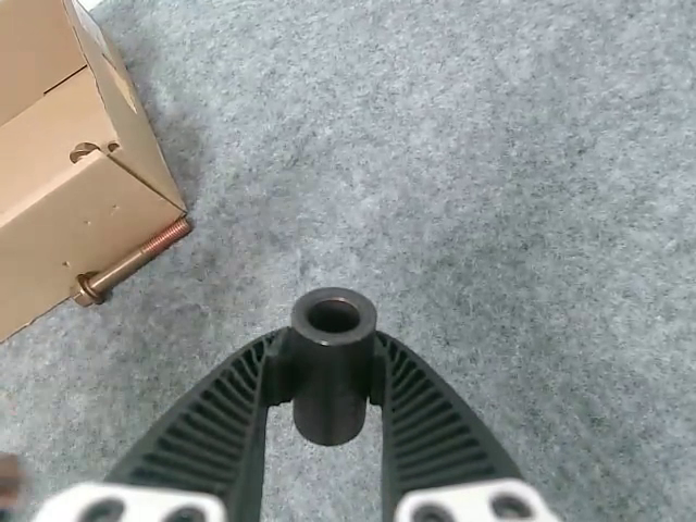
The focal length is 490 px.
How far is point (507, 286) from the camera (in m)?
0.223
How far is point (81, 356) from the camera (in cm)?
27.6
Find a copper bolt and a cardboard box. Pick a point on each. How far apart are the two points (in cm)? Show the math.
Copper bolt: at (92, 285), depth ≈ 28.0 cm
Cardboard box: at (73, 218), depth ≈ 25.6 cm
Offset across the image ≈ 3.6 cm
Depth offset = 28.0 - 25.6 = 2.4 cm
Straight-line distance = sqrt(offset across the image^2 + depth offset^2) = sqrt(3.6^2 + 2.4^2) = 4.3 cm
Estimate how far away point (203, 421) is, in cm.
9.2
